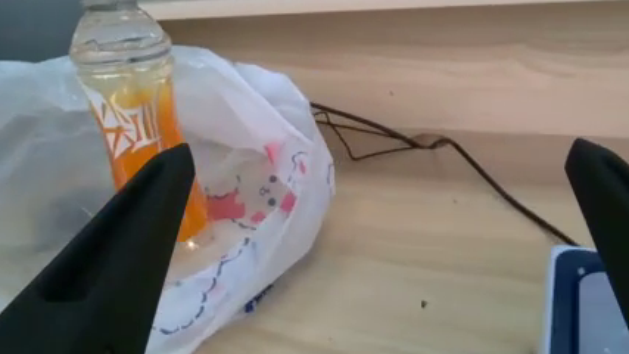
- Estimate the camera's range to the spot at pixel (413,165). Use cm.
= 51.0
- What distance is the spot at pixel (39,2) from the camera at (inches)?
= 22.6
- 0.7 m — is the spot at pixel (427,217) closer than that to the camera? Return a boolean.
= True
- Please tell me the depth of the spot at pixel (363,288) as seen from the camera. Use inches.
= 13.6
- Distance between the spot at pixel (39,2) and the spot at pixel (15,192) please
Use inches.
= 10.4
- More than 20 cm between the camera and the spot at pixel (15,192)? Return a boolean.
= True
